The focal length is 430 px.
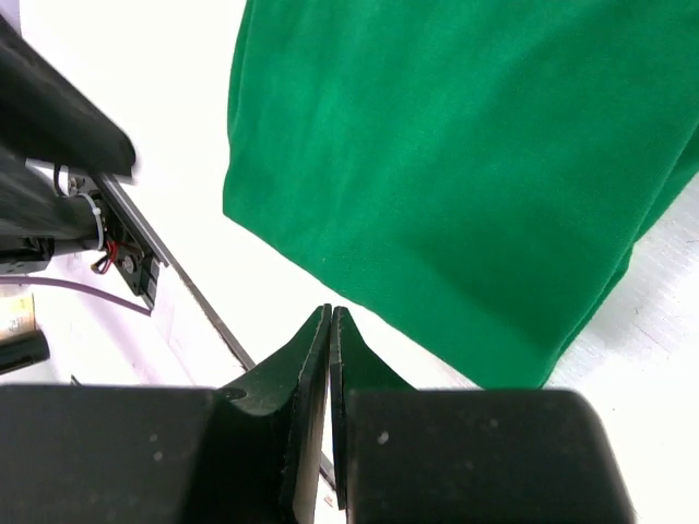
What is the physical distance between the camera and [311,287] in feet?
0.919

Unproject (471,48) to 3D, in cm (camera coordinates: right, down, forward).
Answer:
(4.5, -8.2, 15.9)

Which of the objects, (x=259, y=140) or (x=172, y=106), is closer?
(x=259, y=140)

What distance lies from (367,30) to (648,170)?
0.123 meters

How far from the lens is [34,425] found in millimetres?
32

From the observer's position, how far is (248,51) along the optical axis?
22.7 cm

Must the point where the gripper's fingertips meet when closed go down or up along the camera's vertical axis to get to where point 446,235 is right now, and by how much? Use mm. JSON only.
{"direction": "up", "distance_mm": 30}

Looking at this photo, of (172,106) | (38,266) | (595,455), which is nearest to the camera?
(595,455)

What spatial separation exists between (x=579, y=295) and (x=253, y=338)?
0.250m

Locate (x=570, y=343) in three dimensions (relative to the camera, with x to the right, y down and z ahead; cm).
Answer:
(8.5, 2.9, 16.3)

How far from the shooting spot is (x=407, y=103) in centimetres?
17.9

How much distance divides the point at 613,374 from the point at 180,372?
16.35 inches

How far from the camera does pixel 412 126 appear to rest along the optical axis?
17.9 centimetres

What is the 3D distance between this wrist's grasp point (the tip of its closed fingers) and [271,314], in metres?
0.177

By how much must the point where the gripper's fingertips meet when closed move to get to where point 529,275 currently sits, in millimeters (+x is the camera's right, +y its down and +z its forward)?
(74, -14, 12)

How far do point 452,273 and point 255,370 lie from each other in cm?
11.2

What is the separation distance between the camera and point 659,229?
150 millimetres

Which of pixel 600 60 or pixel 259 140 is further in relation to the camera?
pixel 259 140

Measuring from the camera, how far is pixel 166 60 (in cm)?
33.6

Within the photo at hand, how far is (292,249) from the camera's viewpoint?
0.804 ft

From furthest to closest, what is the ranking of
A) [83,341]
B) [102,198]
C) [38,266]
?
[83,341] > [102,198] > [38,266]

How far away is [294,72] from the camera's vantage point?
21.6cm

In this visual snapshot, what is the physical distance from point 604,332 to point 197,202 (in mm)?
303

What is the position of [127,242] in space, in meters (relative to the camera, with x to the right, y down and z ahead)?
(-0.240, -0.028, 0.458)

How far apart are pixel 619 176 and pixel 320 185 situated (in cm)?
13.3

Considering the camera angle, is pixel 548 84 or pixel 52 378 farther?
pixel 52 378

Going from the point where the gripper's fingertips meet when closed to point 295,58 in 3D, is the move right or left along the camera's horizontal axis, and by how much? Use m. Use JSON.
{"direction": "left", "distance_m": 0.021}
